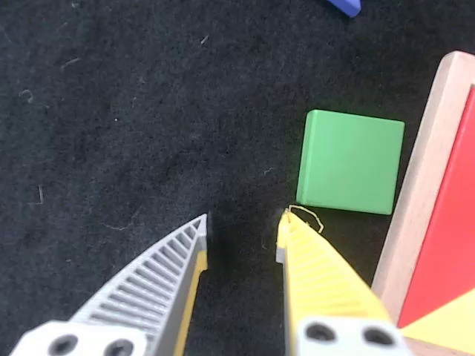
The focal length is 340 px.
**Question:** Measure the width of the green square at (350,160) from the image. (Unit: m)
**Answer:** 0.035

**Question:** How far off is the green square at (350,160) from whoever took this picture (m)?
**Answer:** 0.122

